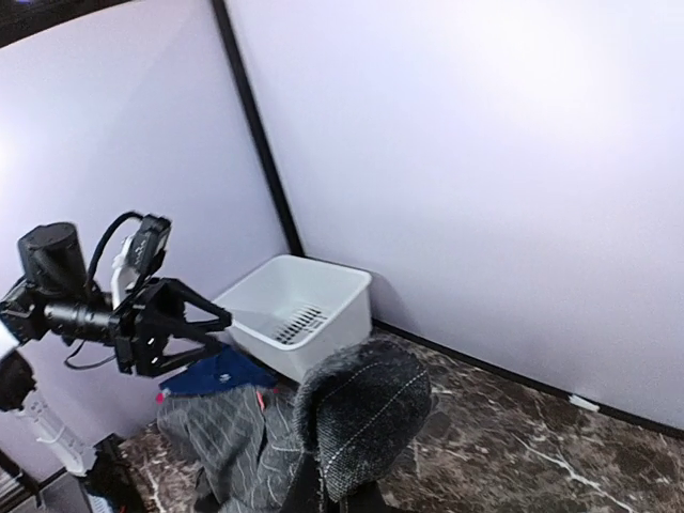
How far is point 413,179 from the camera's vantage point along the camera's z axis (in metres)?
0.651

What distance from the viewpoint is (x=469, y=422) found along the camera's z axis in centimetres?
60.7

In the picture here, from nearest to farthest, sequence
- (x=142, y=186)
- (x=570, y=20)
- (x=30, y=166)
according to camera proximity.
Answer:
(x=570, y=20) < (x=30, y=166) < (x=142, y=186)

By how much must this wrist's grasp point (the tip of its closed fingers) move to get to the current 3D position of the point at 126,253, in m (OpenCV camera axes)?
(-0.190, -0.055, 0.208)

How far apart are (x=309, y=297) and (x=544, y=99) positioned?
30.76 inches

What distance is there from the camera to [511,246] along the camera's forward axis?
56.7 cm

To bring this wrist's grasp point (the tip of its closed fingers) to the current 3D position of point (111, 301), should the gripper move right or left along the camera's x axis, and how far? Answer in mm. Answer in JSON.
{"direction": "left", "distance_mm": 224}

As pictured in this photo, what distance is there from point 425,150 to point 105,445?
100.7 cm

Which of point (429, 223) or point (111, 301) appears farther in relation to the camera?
point (429, 223)

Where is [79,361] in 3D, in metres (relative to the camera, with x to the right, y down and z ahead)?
(-0.592, 0.245, 0.695)

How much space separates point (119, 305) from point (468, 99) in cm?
52.9

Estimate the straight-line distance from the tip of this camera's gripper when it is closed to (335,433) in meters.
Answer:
0.018

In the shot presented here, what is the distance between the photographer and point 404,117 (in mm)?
592

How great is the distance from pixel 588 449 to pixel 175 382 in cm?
87.2

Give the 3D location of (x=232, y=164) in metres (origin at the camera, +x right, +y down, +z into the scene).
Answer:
(-0.254, -0.238, 0.892)

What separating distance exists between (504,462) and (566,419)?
0.148m

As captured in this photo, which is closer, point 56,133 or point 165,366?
point 165,366

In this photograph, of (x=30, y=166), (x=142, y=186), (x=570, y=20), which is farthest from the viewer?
(x=142, y=186)

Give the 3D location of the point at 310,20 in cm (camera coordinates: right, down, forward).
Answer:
(-4.2, -46.0, 61.1)

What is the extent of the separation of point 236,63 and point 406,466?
0.964 m

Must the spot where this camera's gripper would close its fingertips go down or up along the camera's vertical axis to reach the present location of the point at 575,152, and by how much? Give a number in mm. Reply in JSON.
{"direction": "up", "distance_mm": 195}

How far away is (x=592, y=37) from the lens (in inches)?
12.29

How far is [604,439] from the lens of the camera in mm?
468

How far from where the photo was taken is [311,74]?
687mm

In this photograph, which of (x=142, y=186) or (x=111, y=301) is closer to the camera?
(x=111, y=301)

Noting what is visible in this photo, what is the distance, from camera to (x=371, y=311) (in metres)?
0.974

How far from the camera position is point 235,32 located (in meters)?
0.777
